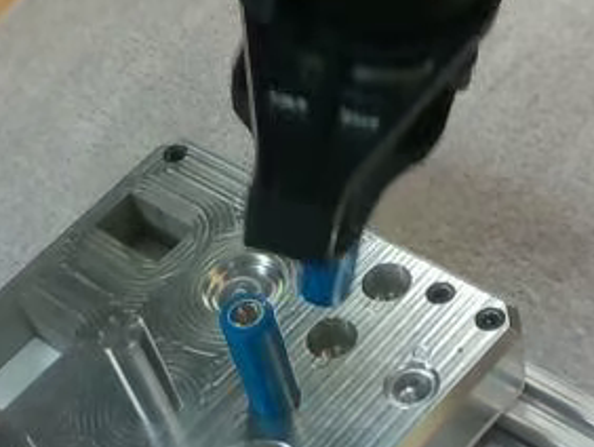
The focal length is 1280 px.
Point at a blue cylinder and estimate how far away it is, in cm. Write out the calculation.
Pixel: (249, 329)
Edges: (236, 364), (285, 348)
Size in pixels = √((285 - 236)² + (364 - 348)²) = 52 px
Real size ≈ 1.7 cm
Depth = focal length × real size / size in pixels = 1280 × 1.7 / 52 = 41.8 cm
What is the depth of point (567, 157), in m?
0.538
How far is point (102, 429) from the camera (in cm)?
44.6
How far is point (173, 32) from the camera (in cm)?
64.6
